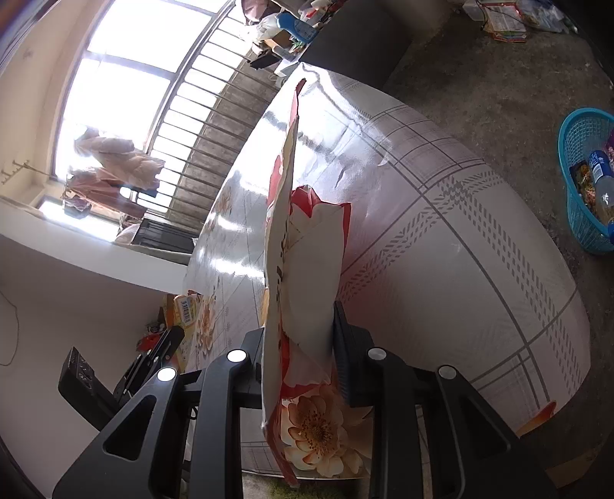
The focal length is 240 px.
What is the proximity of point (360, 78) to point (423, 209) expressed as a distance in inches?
41.56

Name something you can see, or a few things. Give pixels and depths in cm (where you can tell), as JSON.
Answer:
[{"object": "table", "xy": [461, 250], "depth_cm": 10.9}, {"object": "wrapper", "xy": [184, 311]}, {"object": "blue plastic basket", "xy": [583, 192]}]

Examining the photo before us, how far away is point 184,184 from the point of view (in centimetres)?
224.8

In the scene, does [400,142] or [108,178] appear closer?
[400,142]

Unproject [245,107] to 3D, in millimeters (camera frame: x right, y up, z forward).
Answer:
(-579, 1432, 1948)

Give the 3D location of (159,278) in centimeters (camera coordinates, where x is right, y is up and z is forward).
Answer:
(-93.6, -15.8, 130.4)

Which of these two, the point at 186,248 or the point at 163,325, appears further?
the point at 186,248

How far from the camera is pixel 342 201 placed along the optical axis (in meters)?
0.200

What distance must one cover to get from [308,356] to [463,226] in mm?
107

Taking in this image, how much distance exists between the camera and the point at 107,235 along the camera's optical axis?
6.535 feet

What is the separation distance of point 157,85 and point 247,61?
3.091 feet

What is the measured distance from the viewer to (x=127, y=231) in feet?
6.291

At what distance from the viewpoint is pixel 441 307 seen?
11.0cm

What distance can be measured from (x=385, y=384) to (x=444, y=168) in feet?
0.434

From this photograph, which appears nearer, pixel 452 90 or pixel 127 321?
pixel 452 90

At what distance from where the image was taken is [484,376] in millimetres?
77

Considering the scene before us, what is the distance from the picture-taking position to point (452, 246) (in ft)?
0.372

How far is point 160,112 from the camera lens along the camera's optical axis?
1637 millimetres
